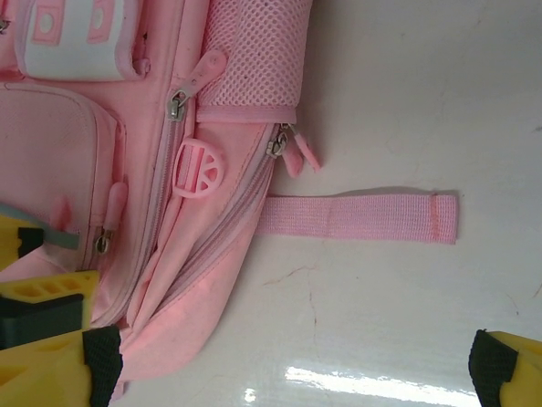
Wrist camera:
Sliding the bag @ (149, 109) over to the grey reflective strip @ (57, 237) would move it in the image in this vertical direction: down.
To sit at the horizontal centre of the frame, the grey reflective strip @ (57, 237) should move right.
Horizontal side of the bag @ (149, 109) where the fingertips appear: right
